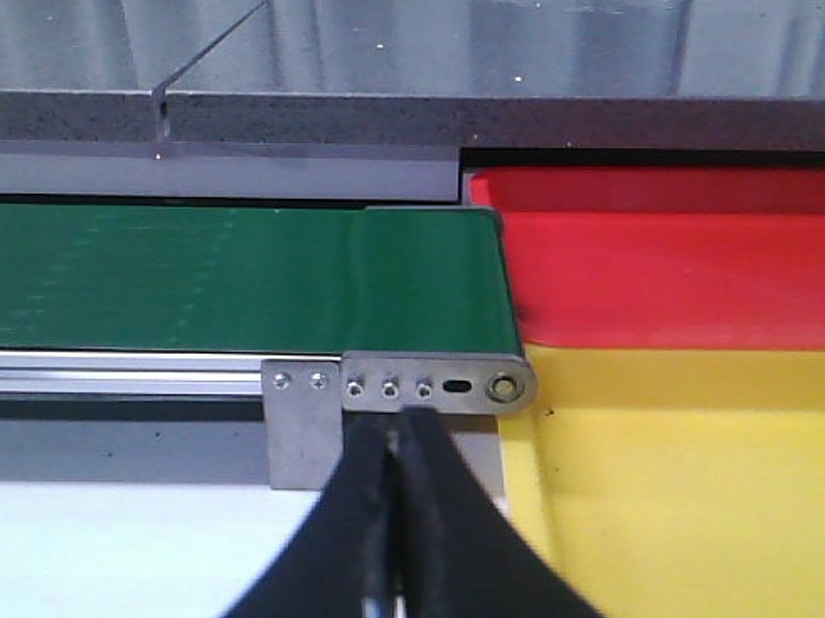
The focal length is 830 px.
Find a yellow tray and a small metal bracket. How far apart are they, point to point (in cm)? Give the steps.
Yellow tray: at (733, 500), depth ≈ 35.8 cm
Small metal bracket: at (302, 388), depth ≈ 34.6 cm
Gap across the image ≈ 19.0 cm
Depth gap = 35.8 − 34.6 = 1.2 cm
Total distance = √(gap across the image² + depth gap²) = √(19.0² + 1.2²) = 19.0 cm
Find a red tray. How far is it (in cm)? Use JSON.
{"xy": [766, 260], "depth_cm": 56.1}
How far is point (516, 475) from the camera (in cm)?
33.5
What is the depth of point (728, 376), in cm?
41.0
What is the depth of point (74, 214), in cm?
47.5
